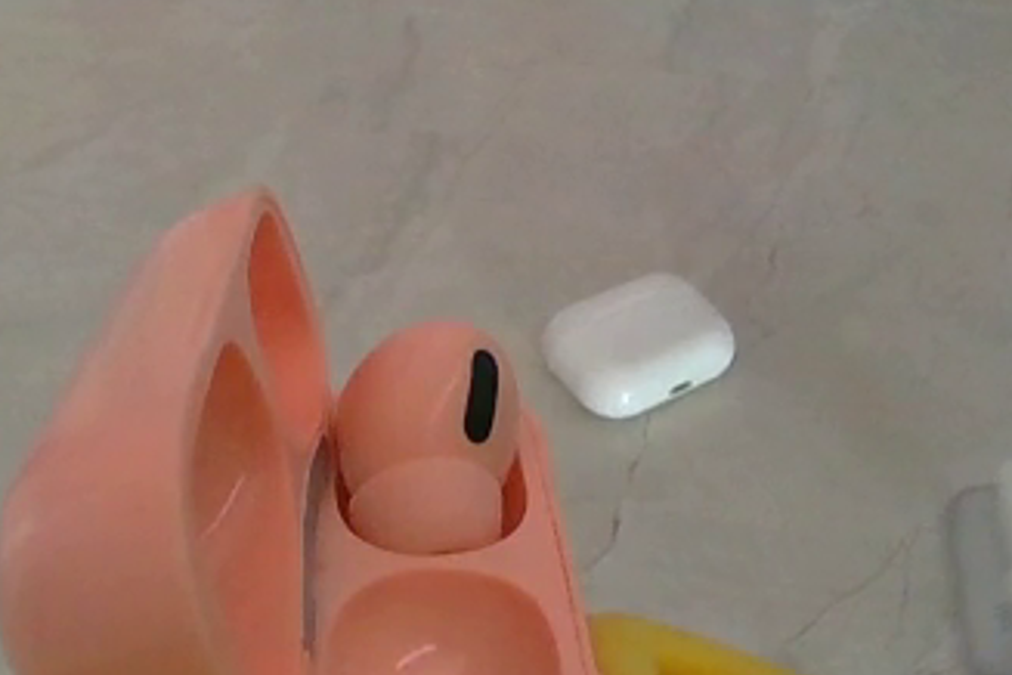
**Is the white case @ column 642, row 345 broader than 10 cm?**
No

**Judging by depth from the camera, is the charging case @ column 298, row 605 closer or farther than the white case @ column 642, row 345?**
closer

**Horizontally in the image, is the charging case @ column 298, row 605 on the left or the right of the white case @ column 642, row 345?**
left

